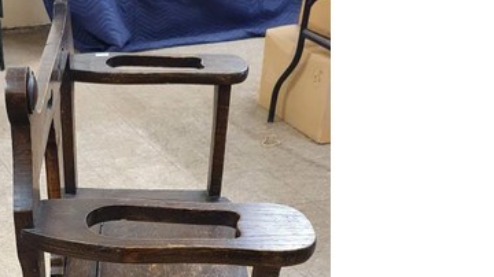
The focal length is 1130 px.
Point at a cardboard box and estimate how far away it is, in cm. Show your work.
Location: (298, 84)
Endpoints: (277, 28), (319, 143)
Size in the image = √((319 − 277)² + (143 − 28)²) = 122 px
True size ≈ 41.4 cm
Depth = focal length × true size ÷ size in the image = 1130 × 41.4 ÷ 122 = 383.5 cm
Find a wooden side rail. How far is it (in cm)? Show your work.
Location: (244, 218)
Endpoints: (22, 232), (313, 237)
Size in the image = √((313 − 22)² + (237 − 232)²) = 291 px
True size ≈ 42.0 cm
Depth = focal length × true size ÷ size in the image = 1130 × 42.0 ÷ 291 = 163.1 cm
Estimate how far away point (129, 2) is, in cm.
467.7
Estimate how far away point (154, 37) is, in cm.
480.7
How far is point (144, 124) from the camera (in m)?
3.908
